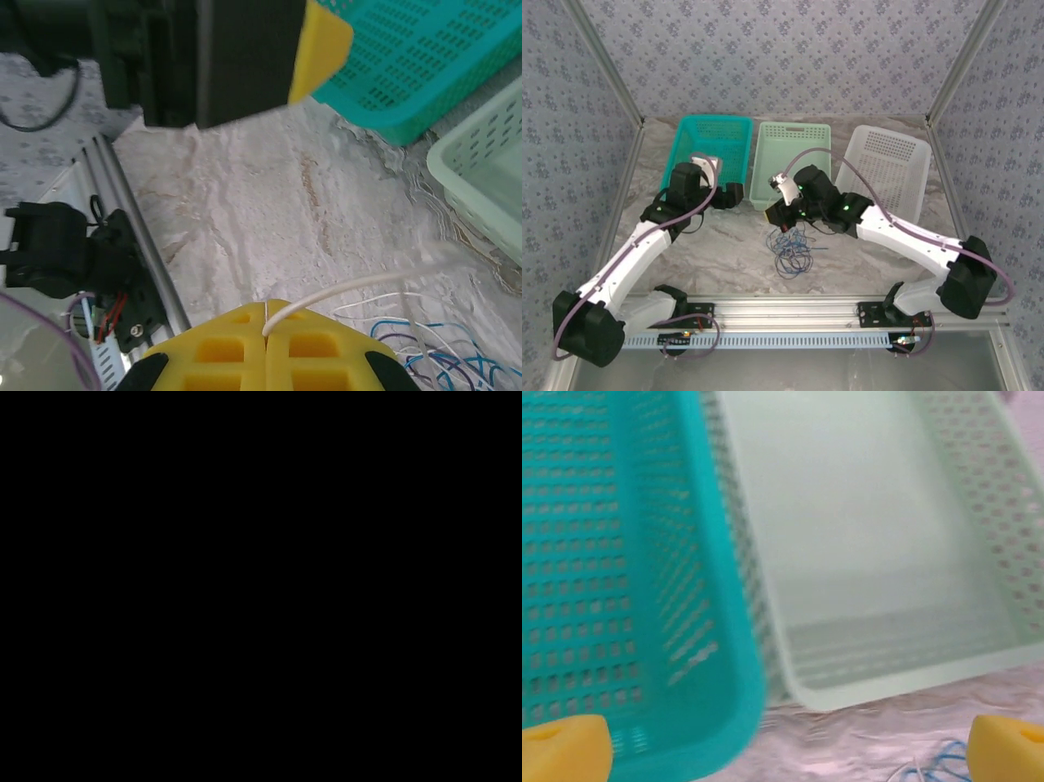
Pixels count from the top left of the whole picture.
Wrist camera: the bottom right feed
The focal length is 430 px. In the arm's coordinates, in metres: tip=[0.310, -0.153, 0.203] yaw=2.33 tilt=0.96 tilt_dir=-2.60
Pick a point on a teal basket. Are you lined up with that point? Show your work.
Teal basket: pixel (592, 536)
Where the gripper would land if lowered straight down: (725, 767)
Offset right in the image ~ -0.087 m
Offset up in the image ~ 0.150 m
Image right, in the arm's axes = (cos(yaw), sin(yaw)) = (cos(2.33), sin(2.33)) = (-0.688, 0.725)
Image up, in the arm's axes = (-sin(yaw), cos(yaw)) = (-0.725, -0.688)
Move = offset right * image right + offset up * image up = -0.087 * (-0.688, 0.725) + 0.150 * (-0.725, -0.688) = (-0.049, -0.166) m
Target = tip + move = (0.310, -0.153) + (-0.049, -0.166) = (0.261, -0.319) m
Distance to move = sqrt((-0.049)**2 + (-0.166)**2) = 0.173 m
Lined up (within 0.02 m)? 0.173 >= 0.02, so no
